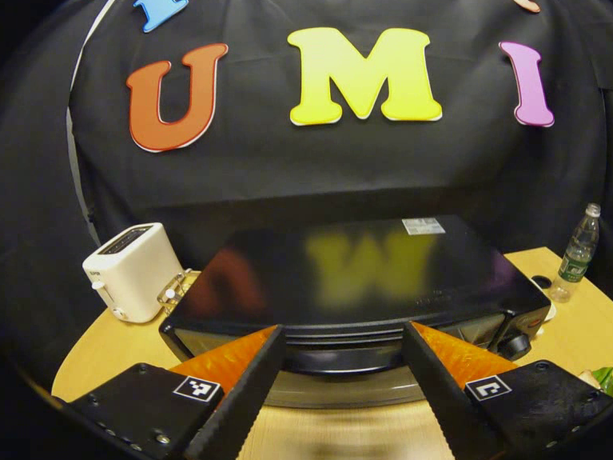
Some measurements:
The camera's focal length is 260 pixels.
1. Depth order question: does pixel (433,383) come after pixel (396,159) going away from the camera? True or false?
False.
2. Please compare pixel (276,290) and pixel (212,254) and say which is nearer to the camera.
Pixel (276,290).
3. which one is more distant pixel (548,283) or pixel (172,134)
Pixel (172,134).
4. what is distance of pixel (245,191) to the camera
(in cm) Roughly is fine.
~52 centimeters.
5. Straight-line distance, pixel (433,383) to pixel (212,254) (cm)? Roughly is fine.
~59 centimeters.
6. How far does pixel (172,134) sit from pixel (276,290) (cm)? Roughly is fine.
~50 centimeters.
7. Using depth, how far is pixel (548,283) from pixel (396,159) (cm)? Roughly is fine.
~43 centimeters.
